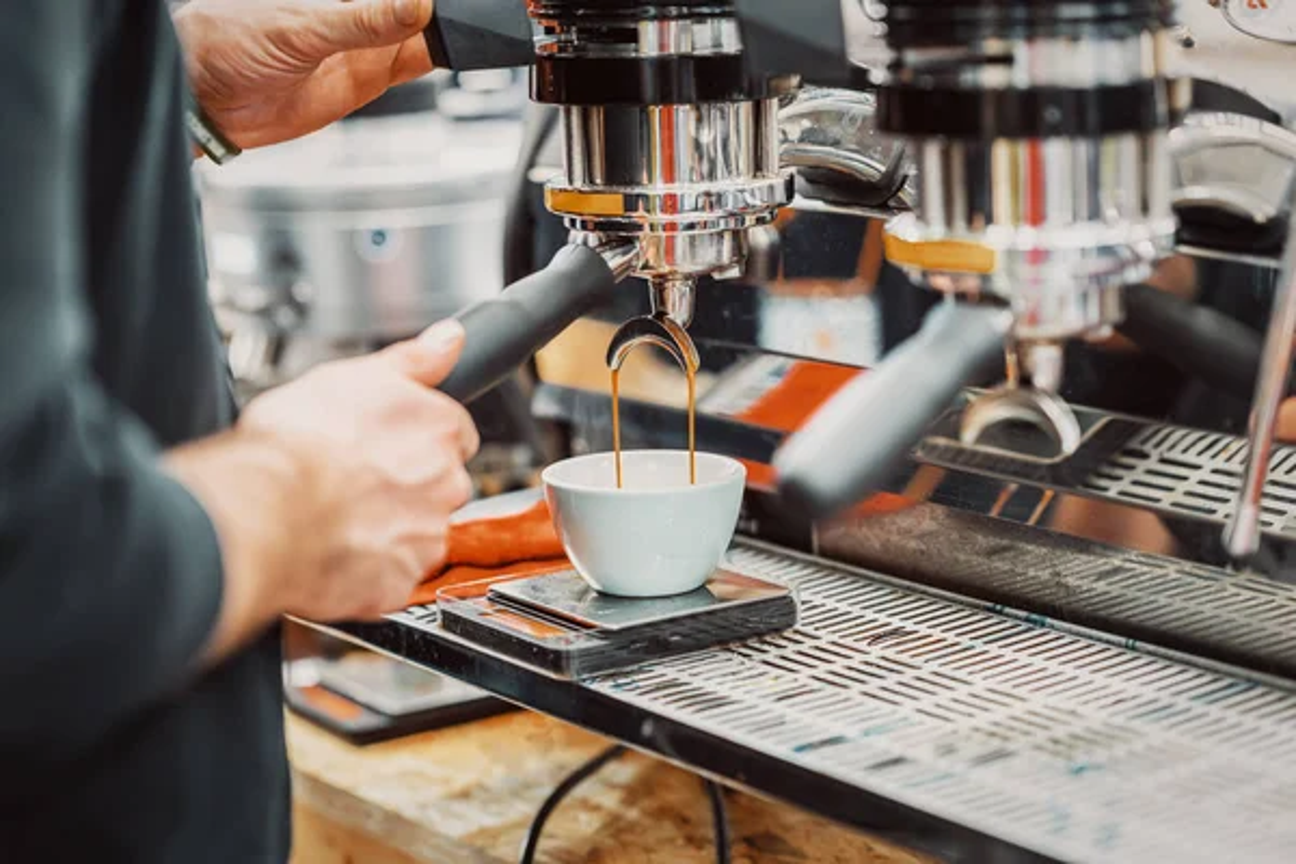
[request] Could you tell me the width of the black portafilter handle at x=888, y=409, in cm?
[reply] 3.2 cm, roughly.
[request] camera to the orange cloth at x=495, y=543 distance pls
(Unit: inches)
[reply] Close to 59.0 in.
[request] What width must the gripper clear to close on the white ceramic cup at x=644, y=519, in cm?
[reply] Close to 8.4 cm.
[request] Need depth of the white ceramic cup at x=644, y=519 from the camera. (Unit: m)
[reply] Maybe 1.381 m.
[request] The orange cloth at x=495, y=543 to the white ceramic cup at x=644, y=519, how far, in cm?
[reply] They're about 14.0 cm apart.
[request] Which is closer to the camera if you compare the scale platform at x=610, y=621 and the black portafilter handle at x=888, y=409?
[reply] Closer: the black portafilter handle
